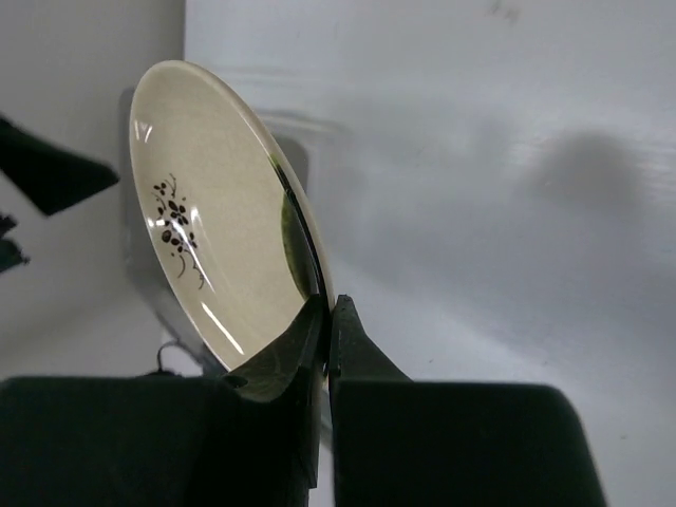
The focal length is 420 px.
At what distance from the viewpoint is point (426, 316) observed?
0.360 metres

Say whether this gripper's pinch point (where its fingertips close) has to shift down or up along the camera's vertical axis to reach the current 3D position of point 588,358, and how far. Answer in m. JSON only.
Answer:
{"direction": "down", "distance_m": 0.051}

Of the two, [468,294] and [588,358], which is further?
[468,294]

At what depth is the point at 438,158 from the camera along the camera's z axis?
33.5cm

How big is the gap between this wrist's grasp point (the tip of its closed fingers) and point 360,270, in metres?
0.265

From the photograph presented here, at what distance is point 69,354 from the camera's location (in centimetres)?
74.6

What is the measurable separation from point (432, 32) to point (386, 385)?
351 millimetres

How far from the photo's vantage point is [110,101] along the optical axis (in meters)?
0.666

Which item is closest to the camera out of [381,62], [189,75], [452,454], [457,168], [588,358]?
[452,454]

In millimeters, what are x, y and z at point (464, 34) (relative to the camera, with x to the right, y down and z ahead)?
(87, -162, 307)

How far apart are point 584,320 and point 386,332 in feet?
0.586

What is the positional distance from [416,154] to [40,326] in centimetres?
71.3

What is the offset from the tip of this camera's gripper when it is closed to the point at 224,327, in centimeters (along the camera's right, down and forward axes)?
(-6.2, 2.3, 7.8)

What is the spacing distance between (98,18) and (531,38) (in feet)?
2.124

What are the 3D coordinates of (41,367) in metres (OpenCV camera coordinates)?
(-0.539, 0.206, 0.723)

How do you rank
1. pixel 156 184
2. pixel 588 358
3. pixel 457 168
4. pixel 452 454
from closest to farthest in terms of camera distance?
pixel 452 454, pixel 156 184, pixel 588 358, pixel 457 168

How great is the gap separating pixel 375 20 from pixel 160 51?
0.486 metres

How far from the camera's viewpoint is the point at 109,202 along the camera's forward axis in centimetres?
71.2

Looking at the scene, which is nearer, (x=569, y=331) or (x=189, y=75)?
(x=189, y=75)

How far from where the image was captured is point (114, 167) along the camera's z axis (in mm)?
700

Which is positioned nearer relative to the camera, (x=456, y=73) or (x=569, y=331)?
(x=569, y=331)

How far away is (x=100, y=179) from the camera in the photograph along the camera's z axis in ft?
0.898

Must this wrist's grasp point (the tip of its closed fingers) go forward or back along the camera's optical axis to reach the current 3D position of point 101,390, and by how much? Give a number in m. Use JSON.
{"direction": "back", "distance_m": 0.116}

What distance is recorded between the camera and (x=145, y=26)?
0.665 metres

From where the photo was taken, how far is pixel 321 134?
436mm

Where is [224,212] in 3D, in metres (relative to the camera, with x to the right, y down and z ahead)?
(-0.058, -0.018, 0.197)

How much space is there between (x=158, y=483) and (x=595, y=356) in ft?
0.969
